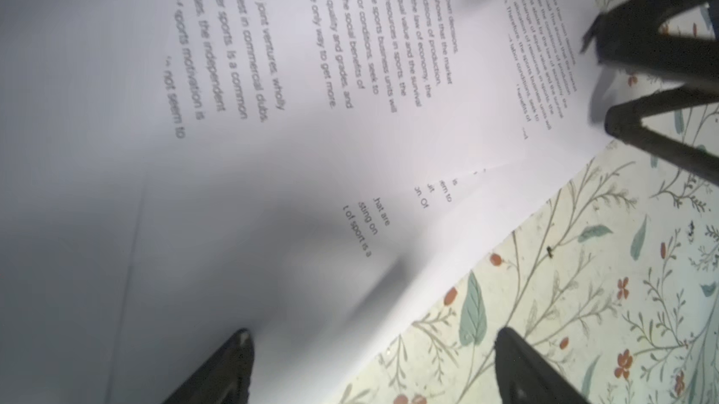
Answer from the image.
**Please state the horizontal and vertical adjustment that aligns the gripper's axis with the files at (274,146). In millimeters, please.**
left: 34 and up: 52

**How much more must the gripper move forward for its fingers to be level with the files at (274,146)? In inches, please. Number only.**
1.4

